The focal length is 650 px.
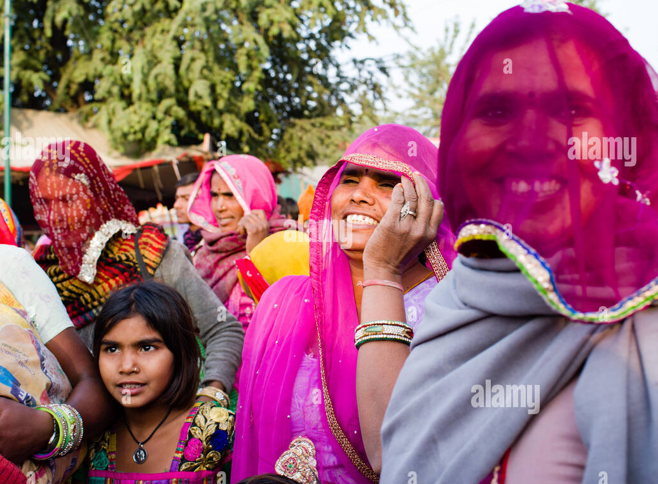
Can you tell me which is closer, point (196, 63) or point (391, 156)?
point (391, 156)

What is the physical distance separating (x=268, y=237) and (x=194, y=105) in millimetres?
9914

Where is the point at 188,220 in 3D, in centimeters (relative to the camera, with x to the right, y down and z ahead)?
(-117, -18, 535)

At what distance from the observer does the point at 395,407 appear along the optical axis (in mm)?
1290

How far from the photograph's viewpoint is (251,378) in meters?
2.21

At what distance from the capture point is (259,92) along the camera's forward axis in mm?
13585

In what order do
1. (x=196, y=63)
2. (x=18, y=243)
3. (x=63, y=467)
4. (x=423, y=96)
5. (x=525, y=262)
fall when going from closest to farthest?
1. (x=525, y=262)
2. (x=63, y=467)
3. (x=18, y=243)
4. (x=196, y=63)
5. (x=423, y=96)

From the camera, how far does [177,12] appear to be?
12795 millimetres

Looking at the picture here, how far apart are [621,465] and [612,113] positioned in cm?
60

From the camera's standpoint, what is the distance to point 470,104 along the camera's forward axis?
4.09 ft

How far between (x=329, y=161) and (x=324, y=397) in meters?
12.5

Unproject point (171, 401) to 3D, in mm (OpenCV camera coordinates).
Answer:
(-598, 607, 2426)

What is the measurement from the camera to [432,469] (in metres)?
1.18

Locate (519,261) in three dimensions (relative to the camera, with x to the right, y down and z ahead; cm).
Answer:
(31, 3, 107)

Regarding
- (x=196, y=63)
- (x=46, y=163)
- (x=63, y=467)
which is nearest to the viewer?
(x=63, y=467)

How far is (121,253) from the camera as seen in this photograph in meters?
3.03

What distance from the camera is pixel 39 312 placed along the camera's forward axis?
2.09 metres

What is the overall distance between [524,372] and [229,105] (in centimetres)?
1215

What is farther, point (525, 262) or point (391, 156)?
point (391, 156)

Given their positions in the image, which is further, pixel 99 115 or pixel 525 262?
pixel 99 115

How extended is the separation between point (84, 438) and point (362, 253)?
1135mm

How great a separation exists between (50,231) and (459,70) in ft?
7.59

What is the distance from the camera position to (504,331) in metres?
1.15
